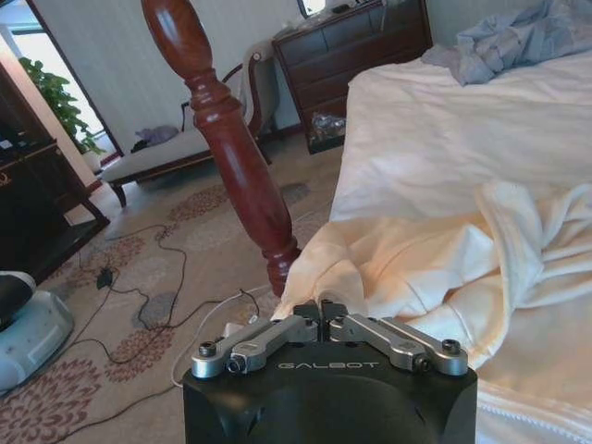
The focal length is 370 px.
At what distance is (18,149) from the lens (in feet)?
8.728

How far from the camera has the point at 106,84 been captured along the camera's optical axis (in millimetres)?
3677

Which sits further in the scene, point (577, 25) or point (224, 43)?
point (224, 43)

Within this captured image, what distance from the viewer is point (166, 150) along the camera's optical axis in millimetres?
3259

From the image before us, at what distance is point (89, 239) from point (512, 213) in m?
3.272

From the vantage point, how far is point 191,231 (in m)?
2.414

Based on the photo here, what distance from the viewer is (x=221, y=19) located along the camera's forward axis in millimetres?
3247

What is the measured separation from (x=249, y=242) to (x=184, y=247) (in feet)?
1.640

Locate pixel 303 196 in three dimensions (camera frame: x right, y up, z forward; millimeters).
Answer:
(42, 186, 2265)

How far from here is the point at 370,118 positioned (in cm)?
97.9

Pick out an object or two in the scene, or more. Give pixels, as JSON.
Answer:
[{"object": "cloth", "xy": [416, 268]}]

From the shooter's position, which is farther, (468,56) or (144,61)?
(144,61)

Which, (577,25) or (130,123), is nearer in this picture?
(577,25)

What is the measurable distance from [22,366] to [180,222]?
4.216 ft

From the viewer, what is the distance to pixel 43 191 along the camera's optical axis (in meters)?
2.900

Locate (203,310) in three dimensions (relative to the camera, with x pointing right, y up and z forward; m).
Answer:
(-0.408, -0.367, 1.596)

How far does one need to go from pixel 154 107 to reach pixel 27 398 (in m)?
2.986

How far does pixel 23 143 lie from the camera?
8.804 feet
